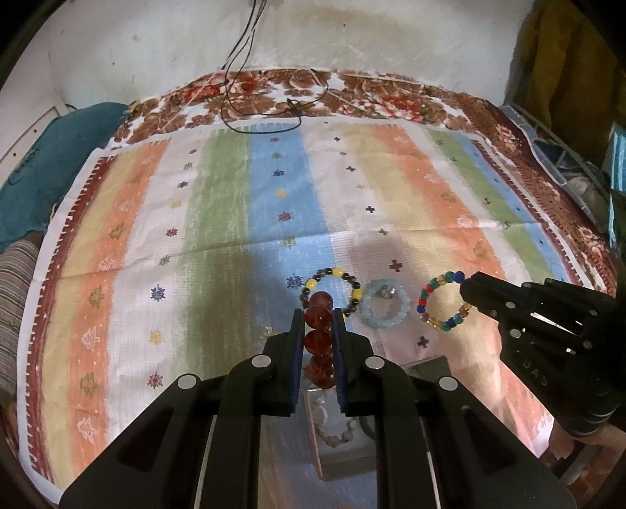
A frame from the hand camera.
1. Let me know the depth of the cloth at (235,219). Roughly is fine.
About 14 in
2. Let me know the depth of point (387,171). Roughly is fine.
About 18 in
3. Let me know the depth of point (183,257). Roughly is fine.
About 12 in
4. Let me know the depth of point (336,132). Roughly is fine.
About 21 in
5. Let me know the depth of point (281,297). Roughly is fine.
About 12 in
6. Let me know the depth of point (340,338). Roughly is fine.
About 4 in
